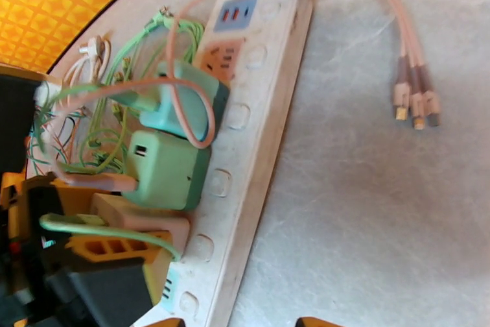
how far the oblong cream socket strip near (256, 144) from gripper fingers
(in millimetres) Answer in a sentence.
From the end effector fingertips to the oblong cream socket strip near (256, 144) it is 101 mm.
